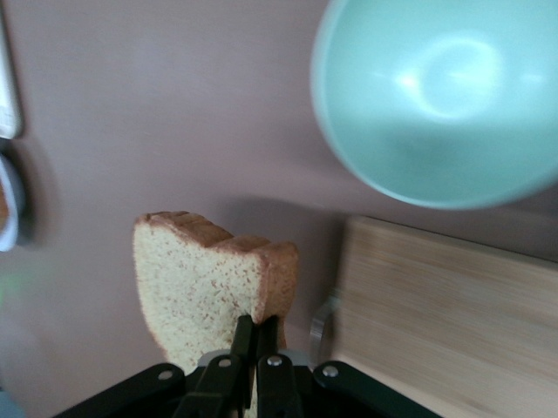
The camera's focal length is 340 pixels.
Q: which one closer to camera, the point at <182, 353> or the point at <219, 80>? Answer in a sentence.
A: Of the point at <219, 80> and the point at <182, 353>, the one nearer the lens is the point at <182, 353>.
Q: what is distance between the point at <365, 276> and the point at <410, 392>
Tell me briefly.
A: Straight-line distance, the point at <365, 276> to the point at <410, 392>: 95mm.
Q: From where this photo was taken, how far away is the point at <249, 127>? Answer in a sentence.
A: As far as I can tell, the point at <249, 127> is 287mm from the camera.
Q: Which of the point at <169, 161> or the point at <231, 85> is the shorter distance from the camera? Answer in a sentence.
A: The nearer to the camera, of the point at <169, 161> and the point at <231, 85>, is the point at <231, 85>.
